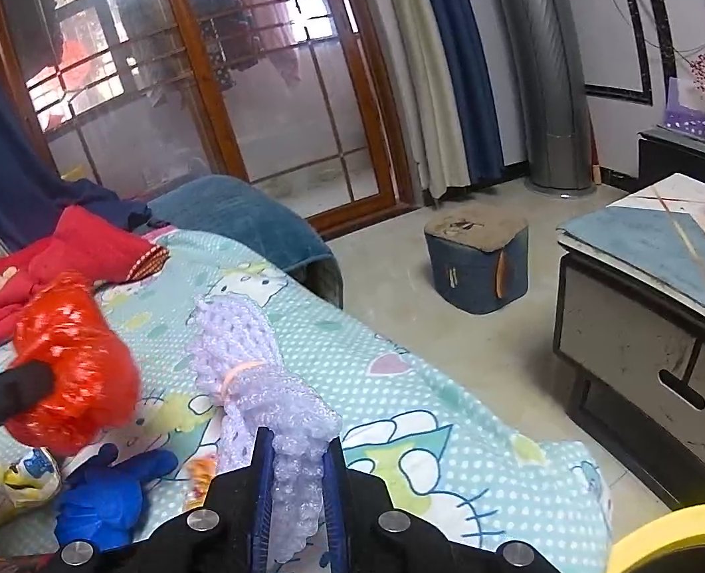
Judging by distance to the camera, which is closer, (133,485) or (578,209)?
(133,485)

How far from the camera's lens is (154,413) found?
0.248 m

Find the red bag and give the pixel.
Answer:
(75, 364)

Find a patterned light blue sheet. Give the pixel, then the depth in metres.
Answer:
(434, 431), 0.192 metres

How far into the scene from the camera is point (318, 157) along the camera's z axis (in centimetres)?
198.6

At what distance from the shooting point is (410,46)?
1.682 meters

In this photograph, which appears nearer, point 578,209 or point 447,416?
point 447,416

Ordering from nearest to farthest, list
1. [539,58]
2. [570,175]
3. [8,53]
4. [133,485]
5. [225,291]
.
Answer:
[133,485] → [225,291] → [8,53] → [539,58] → [570,175]

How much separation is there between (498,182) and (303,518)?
2.392 metres

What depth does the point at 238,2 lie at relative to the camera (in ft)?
4.982

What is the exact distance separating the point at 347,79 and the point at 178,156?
917 mm

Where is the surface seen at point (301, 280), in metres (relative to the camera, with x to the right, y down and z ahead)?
(-0.122, -0.014, 0.978)

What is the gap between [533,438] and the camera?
0.806 meters

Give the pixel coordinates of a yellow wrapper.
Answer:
(2, 490)

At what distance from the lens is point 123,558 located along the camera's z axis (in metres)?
0.059

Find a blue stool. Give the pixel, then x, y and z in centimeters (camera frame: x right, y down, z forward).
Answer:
(477,261), at (35.9, -7.8, 113.8)

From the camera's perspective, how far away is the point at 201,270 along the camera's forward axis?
0.429 m

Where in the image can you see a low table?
(700,278)

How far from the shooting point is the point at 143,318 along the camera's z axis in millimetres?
380

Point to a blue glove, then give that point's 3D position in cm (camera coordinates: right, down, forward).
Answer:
[115,490], at (-11.8, 10.1, 16.1)

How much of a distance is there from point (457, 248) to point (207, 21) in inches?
57.99

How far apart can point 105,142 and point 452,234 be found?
147.1 centimetres

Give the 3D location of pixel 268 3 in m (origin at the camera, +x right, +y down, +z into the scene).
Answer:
(-0.337, -1.369, 1.579)
